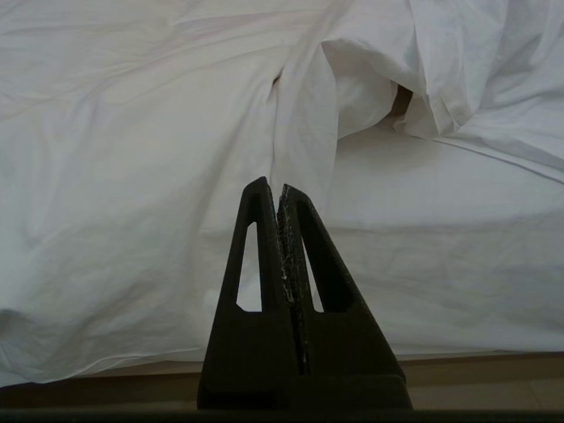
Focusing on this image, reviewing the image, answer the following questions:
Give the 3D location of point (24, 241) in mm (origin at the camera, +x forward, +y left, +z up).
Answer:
(215, 156, -18)

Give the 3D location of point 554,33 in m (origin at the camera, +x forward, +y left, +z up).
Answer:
(0.368, -0.250, 0.164)

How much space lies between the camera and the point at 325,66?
0.25 metres

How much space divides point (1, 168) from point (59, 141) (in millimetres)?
39

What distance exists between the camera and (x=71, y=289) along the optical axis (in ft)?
0.74

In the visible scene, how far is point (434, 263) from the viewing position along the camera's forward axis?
29.9 centimetres

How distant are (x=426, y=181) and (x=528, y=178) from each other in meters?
0.10

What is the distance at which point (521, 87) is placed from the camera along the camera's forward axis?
0.38 m

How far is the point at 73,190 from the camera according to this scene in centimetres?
21.3

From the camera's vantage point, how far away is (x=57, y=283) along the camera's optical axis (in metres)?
0.22

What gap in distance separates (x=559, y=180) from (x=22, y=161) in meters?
0.43

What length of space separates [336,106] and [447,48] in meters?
0.10

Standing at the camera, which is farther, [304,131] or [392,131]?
[392,131]

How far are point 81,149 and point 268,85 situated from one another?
6.10 inches

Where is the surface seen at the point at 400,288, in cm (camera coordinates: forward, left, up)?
(30.7, -9.3, -6.1)

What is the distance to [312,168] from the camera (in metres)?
0.27

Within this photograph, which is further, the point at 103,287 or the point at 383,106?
the point at 383,106

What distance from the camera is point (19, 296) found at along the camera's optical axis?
8.67 inches

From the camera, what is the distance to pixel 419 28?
0.28m

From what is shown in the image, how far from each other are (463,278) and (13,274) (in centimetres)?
32.0

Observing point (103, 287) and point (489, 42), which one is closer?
point (103, 287)
